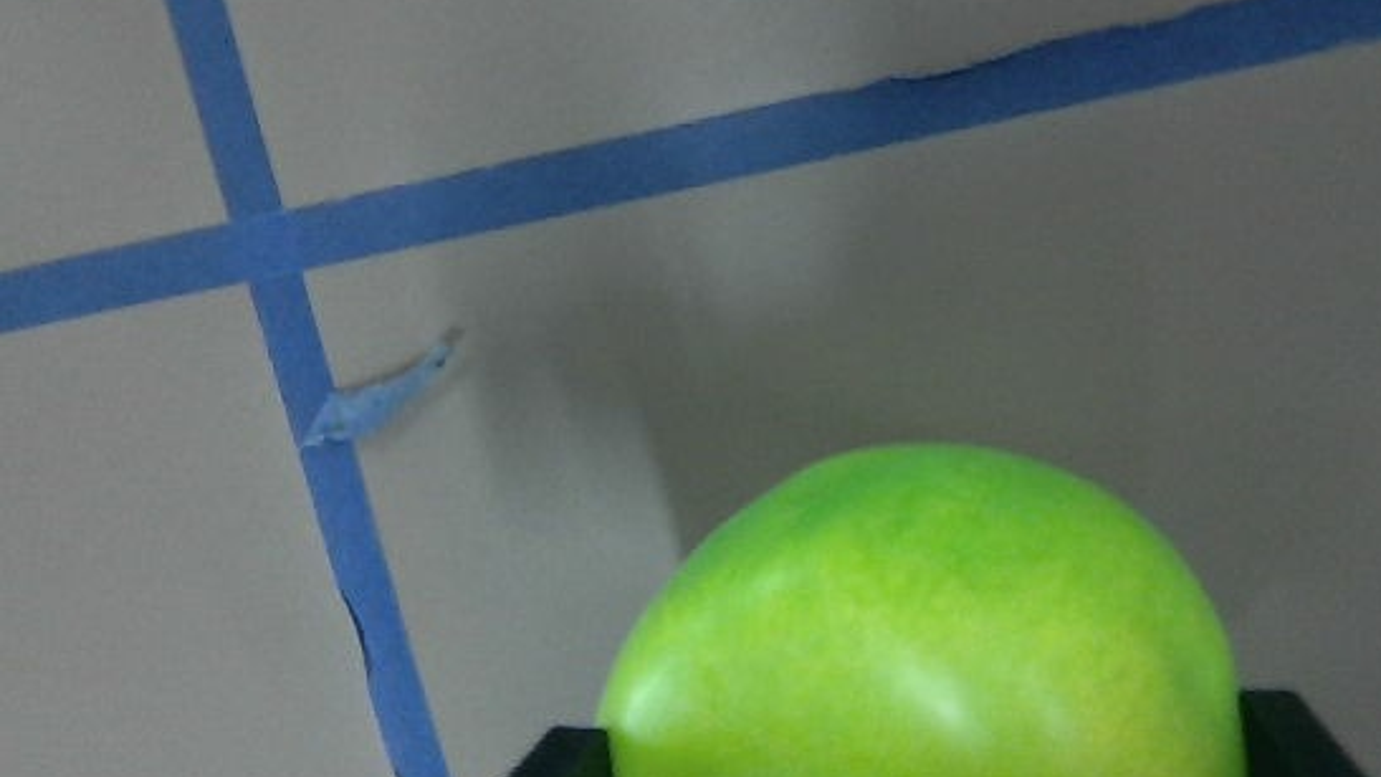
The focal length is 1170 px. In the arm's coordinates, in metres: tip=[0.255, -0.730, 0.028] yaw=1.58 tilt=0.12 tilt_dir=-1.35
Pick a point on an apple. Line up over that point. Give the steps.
Apple: at (929, 684)
Where the gripper would land: (907, 731)
Gap right in the picture ~ 0.004 m
Gap up in the picture ~ 0.019 m
Picture right, in the arm's axes = (cos(yaw), sin(yaw)) = (cos(1.58), sin(1.58)) = (-0.009, 1.000)
Picture up, in the arm's axes = (-sin(yaw), cos(yaw)) = (-1.000, -0.009)
Move = gap right * picture right + gap up * picture up = 0.004 * (-0.009, 1.000) + 0.019 * (-1.000, -0.009) = (-0.019, 0.004) m
New position = tip + move = (0.255, -0.730) + (-0.019, 0.004) = (0.236, -0.726) m
Length of the move = sqrt((-0.019)**2 + 0.004**2) = 0.019 m
Lined up before the move (within 0.02 m)? 0.019 < 0.02, so yes
